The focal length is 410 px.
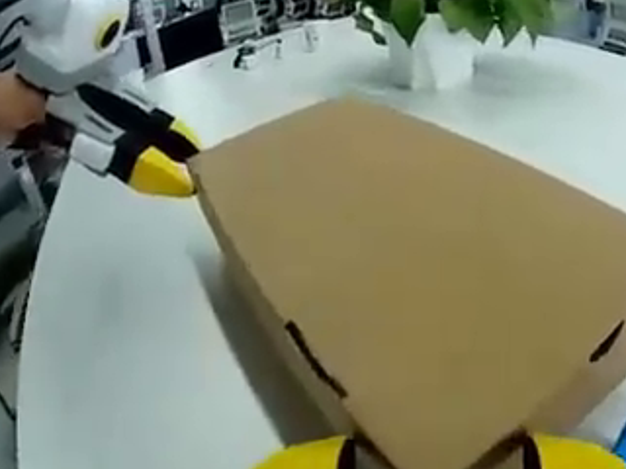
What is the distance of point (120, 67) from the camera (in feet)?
6.47

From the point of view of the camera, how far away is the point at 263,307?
0.17 meters

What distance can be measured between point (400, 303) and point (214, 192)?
0.15 m

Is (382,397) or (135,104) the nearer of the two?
(382,397)

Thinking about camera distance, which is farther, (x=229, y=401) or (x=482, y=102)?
(x=482, y=102)

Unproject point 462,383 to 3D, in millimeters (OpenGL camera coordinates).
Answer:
(41, -43, -106)

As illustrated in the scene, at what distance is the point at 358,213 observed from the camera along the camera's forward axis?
0.626 feet

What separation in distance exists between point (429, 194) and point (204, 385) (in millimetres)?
182

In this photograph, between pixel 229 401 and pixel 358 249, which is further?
pixel 229 401

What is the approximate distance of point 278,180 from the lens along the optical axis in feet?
0.78

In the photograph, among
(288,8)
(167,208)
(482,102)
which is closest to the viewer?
(167,208)

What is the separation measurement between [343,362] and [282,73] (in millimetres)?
880

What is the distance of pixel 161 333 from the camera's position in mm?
299

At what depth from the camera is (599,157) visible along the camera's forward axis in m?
0.35

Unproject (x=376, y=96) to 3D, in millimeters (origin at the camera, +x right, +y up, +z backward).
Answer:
(90, 216, -615)

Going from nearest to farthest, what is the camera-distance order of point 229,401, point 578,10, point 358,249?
point 358,249 < point 229,401 < point 578,10

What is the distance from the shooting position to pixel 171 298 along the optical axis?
1.082 feet

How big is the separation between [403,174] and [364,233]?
0.05 m

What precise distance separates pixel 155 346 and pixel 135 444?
0.265ft

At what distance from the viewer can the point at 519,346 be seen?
11.0 cm

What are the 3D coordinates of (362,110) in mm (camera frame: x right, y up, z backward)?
(34, 94, -301)

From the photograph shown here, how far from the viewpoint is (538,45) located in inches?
31.16

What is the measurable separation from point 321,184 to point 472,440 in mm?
158
